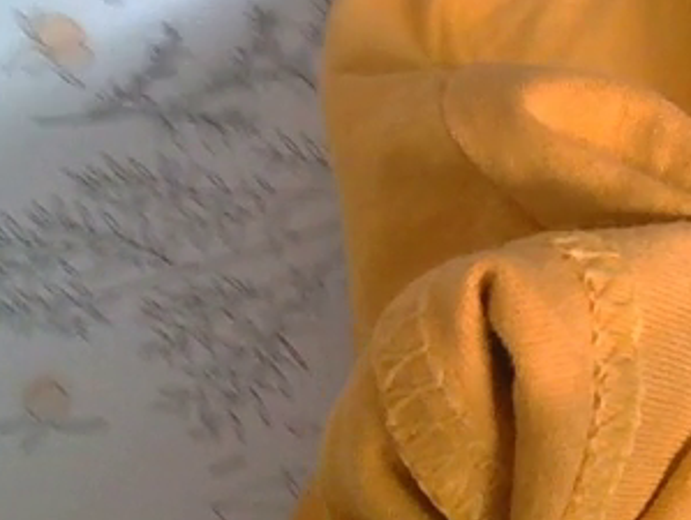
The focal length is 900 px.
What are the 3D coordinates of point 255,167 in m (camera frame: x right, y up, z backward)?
(-0.022, 0.023, -0.235)

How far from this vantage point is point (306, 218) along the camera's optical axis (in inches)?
9.10

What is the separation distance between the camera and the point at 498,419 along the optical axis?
8.9cm

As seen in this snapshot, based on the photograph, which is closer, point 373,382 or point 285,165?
point 373,382

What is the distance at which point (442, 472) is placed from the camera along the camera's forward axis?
0.088 m

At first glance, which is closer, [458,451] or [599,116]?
[458,451]

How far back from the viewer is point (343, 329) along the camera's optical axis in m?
0.222

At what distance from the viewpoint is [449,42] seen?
0.746 ft

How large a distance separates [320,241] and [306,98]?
0.132 ft

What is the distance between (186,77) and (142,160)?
0.026 m

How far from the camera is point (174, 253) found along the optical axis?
22.5cm

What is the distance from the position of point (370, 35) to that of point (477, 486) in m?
0.157

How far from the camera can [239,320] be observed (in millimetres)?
221

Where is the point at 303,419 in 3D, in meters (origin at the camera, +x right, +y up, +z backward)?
(-0.009, -0.038, -0.213)

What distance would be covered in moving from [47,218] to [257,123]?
0.056 m

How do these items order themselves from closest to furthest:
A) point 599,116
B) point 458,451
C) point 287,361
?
point 458,451 < point 599,116 < point 287,361

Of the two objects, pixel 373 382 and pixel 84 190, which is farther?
pixel 84 190

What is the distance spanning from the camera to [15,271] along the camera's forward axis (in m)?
0.221

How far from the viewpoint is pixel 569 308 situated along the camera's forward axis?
0.303 ft

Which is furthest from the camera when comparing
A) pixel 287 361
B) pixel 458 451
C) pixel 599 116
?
pixel 287 361

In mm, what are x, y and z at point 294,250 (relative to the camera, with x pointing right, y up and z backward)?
(-12, 2, -228)

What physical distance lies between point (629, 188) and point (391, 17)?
11.6 centimetres
